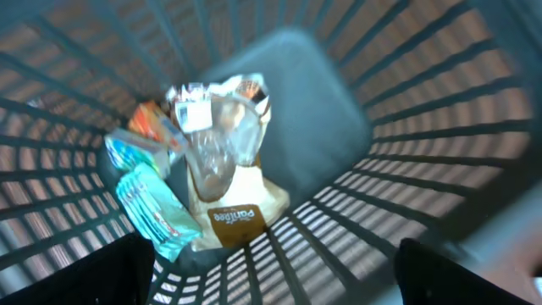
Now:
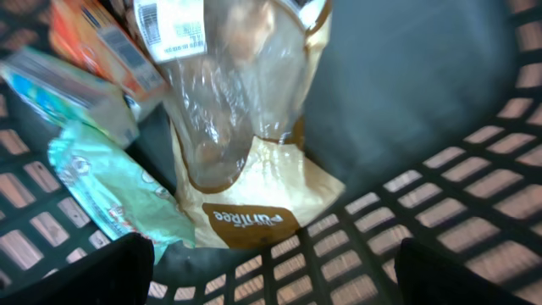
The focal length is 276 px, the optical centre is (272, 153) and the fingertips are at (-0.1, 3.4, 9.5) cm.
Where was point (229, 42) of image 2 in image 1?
[222, 122]
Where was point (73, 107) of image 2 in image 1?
[145, 153]
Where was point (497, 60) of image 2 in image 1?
[363, 125]
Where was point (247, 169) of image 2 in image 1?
[233, 183]
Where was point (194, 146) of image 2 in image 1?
[203, 177]
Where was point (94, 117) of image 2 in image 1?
[155, 158]
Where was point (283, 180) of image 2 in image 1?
[252, 186]
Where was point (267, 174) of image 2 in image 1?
[244, 184]
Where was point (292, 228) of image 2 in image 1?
[261, 224]
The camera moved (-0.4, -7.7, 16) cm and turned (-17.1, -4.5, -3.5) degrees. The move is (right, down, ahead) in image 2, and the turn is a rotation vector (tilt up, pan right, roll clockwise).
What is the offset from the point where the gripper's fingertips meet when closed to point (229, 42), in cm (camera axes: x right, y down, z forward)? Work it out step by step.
Match in image 1: (222, 122)
Lens distortion: small
Without the rotation = (222, 122) rotated by (17.1, 4.5, 3.5) degrees = (246, 31)
Shift in x = 246 - 229 = 17 px
Pixels from centre = 246 - 272 = -26 px
Depth = (focal length * move right - pixels from centre * move ahead) / shift = (276 * (-0.4) - (-26) * 16) / 17 = (-110.4 - (-416)) / 17 = 305.6 / 17 = 18.0 cm
Right of the camera = (x - centre x) * depth / focal length = (229 - 272) * 18.0 / 276 = -2.8 cm
Down from the camera = (y - centre y) * depth / focal length = (42 - 153) * 18.0 / 276 = -7.2 cm
Offset = (right, down, depth) - fingertips = (-2.8, -7.2, 18.0) - (-0.1, 3.4, 9.5) = (-2.7, -10.6, 8.5) cm
Would the fingertips close on that exact spot? no
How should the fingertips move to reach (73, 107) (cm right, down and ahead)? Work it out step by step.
Match in image 1: (145, 153)
Lens distortion: small
Without the rotation = (145, 153) rotated by (17.1, 4.5, 3.5) degrees = (168, 62)
Shift in x = 168 - 73 = 95 px
Pixels from centre = 168 - 272 = -104 px
Depth = (focal length * move right - pixels from centre * move ahead) / shift = (276 * (-0.4) - (-104) * 16) / 95 = (-110.4 - (-1664)) / 95 = 1553.6 / 95 = 16.4 cm
Right of the camera ≈ -12.0 cm
Down from the camera ≈ -2.8 cm
Offset = (right, down, depth) - fingertips = (-12.0, -2.8, 16.4) - (-0.1, 3.4, 9.5) = (-11.9, -6.2, 6.9) cm
Would the fingertips close on that exact spot? no
